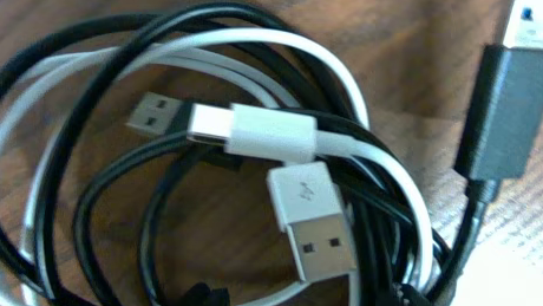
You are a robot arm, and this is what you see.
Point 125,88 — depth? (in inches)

4.5 inches

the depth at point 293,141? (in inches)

2.8 inches

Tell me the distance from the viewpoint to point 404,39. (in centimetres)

10.3 centimetres

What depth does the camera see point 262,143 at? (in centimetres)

7.2 centimetres

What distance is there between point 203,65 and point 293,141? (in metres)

0.044 metres

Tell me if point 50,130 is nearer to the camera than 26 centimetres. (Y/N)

Y

